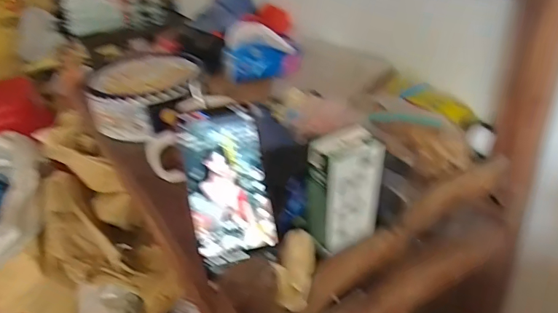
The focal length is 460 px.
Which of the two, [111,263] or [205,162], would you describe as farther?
[111,263]

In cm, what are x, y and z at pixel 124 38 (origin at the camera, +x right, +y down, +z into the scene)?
(-51.4, -39.5, 152.5)

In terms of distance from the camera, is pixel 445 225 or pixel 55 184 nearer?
pixel 445 225

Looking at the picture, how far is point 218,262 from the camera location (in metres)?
0.434

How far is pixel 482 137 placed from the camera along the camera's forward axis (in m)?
0.561

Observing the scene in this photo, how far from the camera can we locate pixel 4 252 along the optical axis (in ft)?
2.918

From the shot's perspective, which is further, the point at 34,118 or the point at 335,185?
the point at 34,118

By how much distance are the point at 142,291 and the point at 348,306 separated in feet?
1.833

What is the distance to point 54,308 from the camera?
0.996 meters

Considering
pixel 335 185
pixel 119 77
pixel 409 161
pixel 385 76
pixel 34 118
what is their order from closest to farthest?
pixel 335 185
pixel 409 161
pixel 385 76
pixel 119 77
pixel 34 118

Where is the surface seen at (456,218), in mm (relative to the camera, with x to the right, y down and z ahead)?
(212, 74, 545)

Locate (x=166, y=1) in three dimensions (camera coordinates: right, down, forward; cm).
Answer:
(-36.6, -50.6, 148.7)

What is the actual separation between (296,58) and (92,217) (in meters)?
0.531

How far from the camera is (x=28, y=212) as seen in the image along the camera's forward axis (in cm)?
92.4

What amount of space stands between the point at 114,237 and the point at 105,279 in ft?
0.277

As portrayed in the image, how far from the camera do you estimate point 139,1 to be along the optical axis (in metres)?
1.391

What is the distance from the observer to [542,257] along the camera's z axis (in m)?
0.586

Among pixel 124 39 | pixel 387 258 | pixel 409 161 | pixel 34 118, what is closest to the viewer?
pixel 387 258

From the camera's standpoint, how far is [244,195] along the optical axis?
438 millimetres

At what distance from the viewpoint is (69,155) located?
0.963 meters

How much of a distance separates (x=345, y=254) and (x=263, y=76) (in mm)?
504

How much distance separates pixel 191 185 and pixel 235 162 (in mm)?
46

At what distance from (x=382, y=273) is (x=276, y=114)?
0.232m
